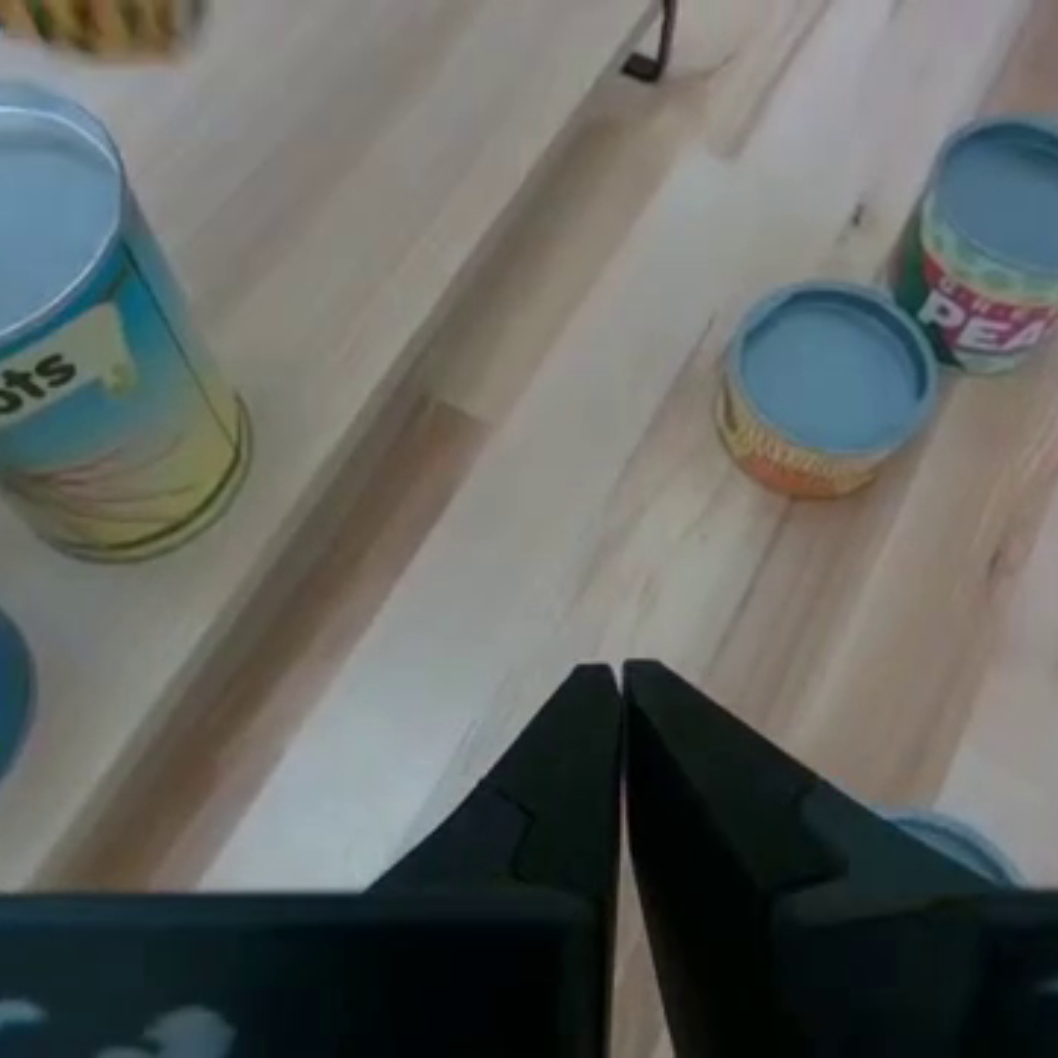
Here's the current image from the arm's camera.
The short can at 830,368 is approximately 7.2 cm in width.
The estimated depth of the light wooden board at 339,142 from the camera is 31.6 cm.
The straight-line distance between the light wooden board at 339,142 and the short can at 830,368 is 17.8 cm.
